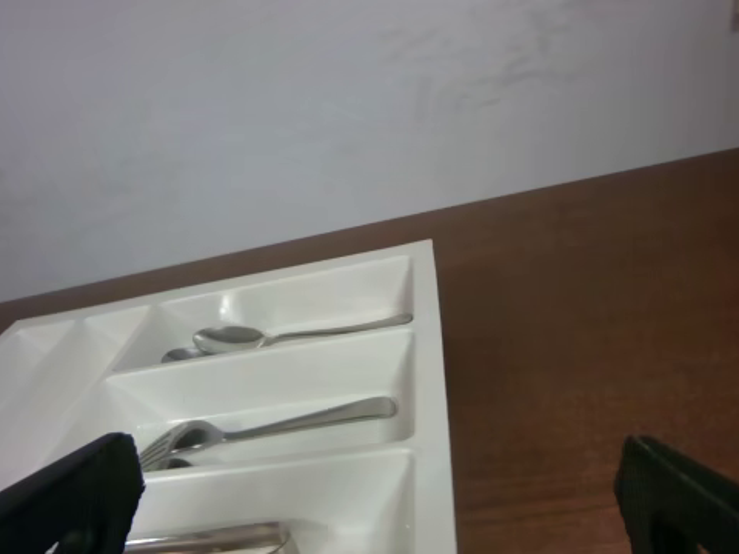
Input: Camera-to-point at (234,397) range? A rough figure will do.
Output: Close to 15 in.
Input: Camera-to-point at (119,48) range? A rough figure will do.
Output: Close to 22 in.
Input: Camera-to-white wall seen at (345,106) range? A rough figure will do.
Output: Close to 22 in.
